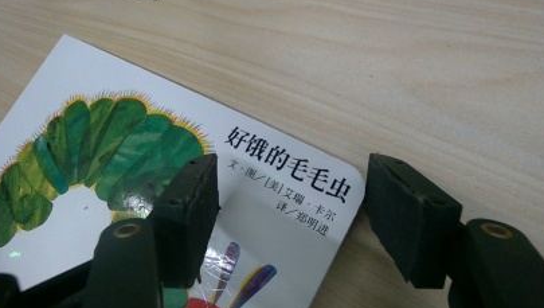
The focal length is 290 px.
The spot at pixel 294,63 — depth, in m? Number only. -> 0.138
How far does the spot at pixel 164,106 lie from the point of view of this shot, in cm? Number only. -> 15.0
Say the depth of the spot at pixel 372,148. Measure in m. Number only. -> 0.119
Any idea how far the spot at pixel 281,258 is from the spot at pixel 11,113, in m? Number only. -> 0.189
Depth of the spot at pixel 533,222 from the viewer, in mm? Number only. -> 99
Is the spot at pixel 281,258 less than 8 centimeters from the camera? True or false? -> false
